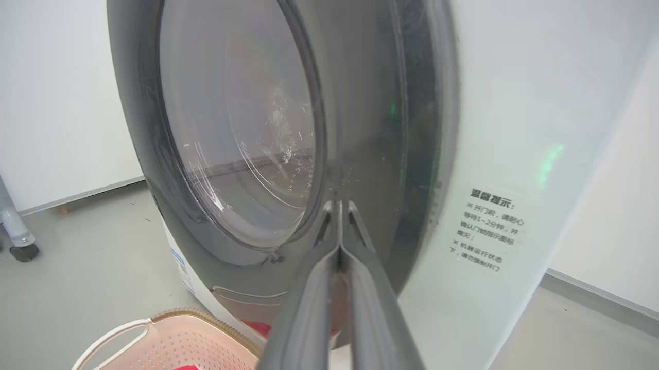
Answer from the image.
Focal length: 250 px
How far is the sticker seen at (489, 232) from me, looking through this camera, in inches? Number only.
5.3

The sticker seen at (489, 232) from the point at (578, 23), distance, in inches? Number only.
3.8

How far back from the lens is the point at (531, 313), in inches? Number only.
22.1

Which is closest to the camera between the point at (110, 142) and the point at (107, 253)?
point at (107, 253)

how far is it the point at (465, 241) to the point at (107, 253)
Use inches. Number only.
37.6

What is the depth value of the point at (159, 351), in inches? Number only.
13.9

